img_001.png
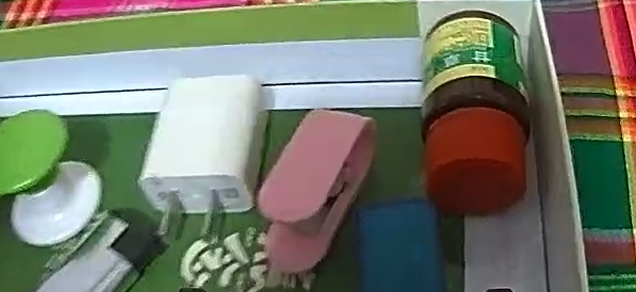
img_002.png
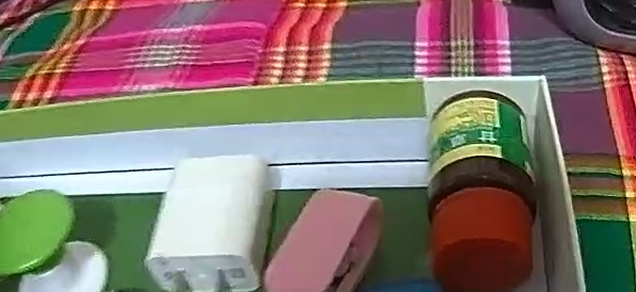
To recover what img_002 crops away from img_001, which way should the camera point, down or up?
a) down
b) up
a
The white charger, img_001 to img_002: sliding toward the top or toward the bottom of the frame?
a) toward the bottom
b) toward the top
a
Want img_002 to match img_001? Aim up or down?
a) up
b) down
b
